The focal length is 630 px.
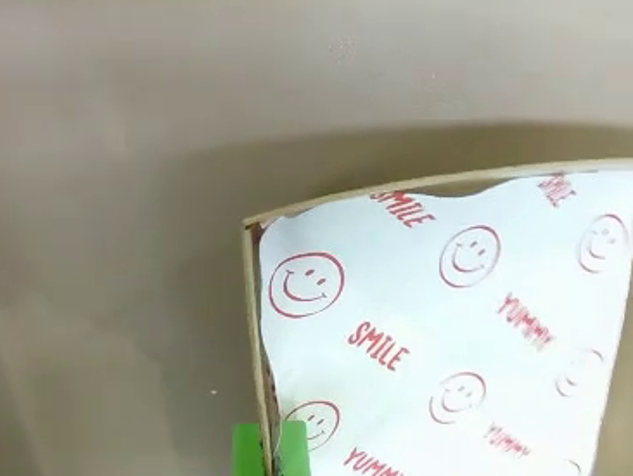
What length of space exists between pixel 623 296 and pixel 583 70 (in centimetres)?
7.3

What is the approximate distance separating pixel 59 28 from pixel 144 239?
0.055 meters

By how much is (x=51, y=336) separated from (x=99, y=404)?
0.025 m

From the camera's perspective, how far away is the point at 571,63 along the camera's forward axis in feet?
0.490

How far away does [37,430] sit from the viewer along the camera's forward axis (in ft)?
0.540

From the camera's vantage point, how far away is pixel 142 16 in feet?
0.430

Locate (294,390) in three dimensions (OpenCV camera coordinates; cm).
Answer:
(-0.6, 4.1, 16.5)

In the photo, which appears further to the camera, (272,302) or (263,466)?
(272,302)

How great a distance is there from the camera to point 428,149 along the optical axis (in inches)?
5.99

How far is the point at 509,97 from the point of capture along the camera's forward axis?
15.0cm

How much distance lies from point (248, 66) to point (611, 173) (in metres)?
0.103

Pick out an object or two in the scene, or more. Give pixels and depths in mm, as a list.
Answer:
- empty carton (479, 362): 177 mm

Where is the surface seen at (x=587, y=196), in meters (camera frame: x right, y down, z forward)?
(0.075, -0.012, 0.163)

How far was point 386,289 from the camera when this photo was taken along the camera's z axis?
0.159 m

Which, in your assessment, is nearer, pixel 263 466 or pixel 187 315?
pixel 263 466

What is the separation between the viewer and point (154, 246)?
15.1 cm

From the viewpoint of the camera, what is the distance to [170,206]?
0.486 feet
